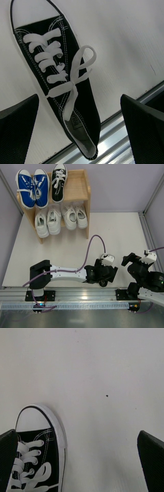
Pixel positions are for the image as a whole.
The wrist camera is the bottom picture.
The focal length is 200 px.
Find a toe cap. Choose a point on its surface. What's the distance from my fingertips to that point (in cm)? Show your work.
Where the fingertips would meet: at (76, 436), depth ~ 14.9 cm
Toe cap: at (39, 421), depth ~ 34.5 cm
Forward = object depth - fingertip depth = 34.5 - 14.9 = 19.6 cm
Right of the fingertips ~ -6.7 cm
Down from the fingertips ~ -0.1 cm
Distance = sqrt(forward**2 + right**2 + down**2) = sqrt(19.6**2 + (-6.7)**2 + (-0.1)**2) = 20.7 cm
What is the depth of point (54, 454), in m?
0.330
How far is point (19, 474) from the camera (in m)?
0.295
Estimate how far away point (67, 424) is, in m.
0.370
